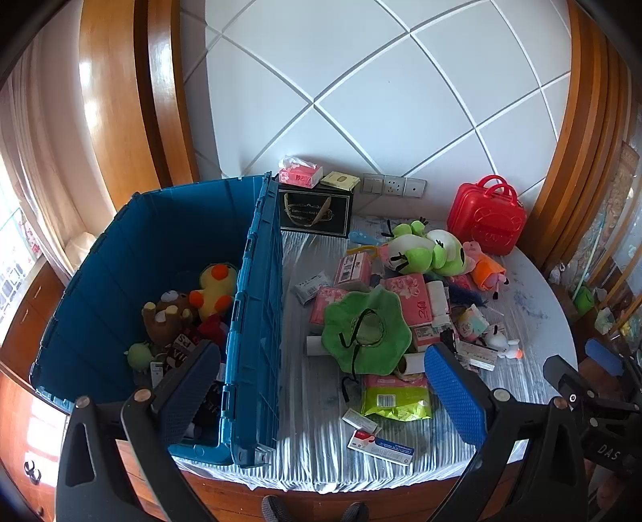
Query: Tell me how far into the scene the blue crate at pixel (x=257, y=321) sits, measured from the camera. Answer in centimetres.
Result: 29.2 centimeters
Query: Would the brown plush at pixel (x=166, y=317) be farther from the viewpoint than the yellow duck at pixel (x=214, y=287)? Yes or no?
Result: no
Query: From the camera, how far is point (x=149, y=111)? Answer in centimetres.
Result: 52.2 centimeters
